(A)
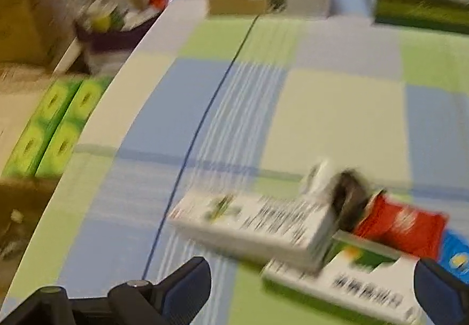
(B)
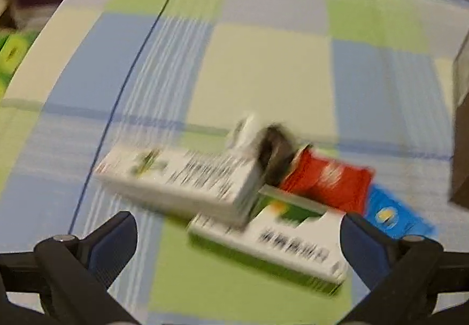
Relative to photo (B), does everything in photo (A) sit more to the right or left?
right
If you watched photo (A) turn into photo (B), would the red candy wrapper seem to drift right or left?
left
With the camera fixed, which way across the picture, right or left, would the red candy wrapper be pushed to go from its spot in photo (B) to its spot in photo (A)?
right
